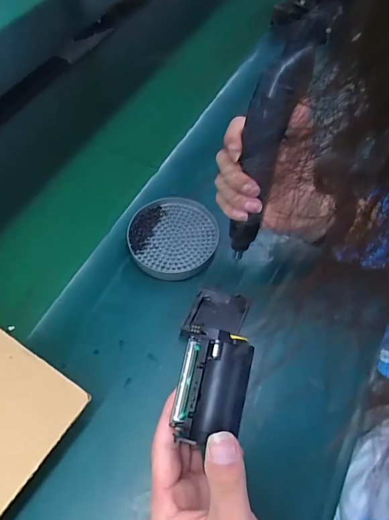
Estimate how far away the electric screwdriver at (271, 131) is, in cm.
36.3
